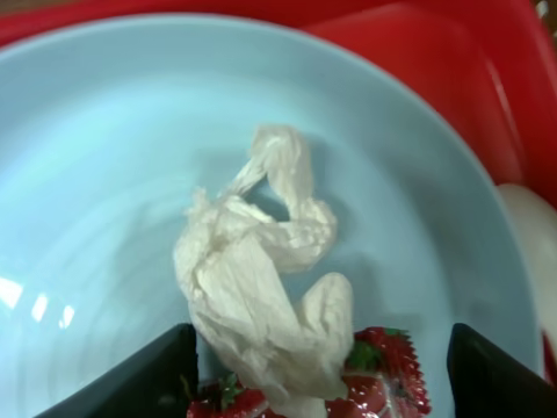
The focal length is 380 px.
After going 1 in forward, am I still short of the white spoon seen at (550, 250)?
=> Yes
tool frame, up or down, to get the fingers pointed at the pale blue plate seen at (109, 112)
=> Up
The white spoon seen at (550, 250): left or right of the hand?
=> right
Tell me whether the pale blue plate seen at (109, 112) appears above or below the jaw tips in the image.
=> Above
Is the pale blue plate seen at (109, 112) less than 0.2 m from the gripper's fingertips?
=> Yes
